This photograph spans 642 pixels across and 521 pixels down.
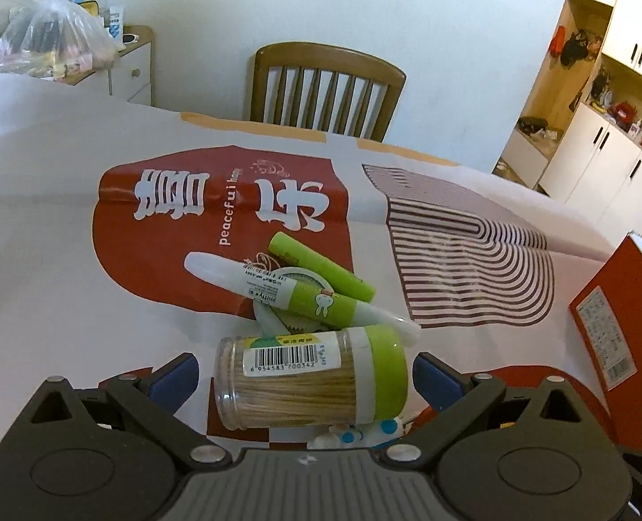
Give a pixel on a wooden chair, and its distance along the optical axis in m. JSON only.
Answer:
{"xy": [328, 91], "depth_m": 0.956}

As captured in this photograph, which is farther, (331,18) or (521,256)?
(331,18)

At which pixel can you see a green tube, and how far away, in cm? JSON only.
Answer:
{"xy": [321, 267], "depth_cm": 22.6}

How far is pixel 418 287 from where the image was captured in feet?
0.823

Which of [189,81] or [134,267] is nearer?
[134,267]

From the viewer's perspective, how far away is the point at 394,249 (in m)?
0.274

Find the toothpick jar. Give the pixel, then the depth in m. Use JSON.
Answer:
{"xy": [310, 385], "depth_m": 0.128}

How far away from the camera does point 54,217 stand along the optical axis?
0.711ft

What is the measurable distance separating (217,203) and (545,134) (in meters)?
3.005

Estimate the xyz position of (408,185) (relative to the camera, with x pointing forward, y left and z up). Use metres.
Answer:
(0.357, -0.097, 0.084)

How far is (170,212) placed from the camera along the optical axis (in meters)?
0.247

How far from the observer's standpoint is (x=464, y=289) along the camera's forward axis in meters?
0.258

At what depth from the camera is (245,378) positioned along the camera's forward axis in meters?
0.128

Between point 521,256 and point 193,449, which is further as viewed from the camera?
point 521,256

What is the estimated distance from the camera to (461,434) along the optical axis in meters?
0.065

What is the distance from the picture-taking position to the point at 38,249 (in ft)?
0.629

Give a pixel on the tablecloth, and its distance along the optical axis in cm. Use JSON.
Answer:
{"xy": [34, 229], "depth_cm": 20.3}

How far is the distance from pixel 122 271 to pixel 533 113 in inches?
130.74

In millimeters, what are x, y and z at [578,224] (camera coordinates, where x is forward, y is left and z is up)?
(447, -446, 69)

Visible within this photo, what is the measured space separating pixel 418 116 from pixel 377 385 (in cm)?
111.8

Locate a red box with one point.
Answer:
(613, 331)

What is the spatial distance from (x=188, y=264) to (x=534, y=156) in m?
2.918
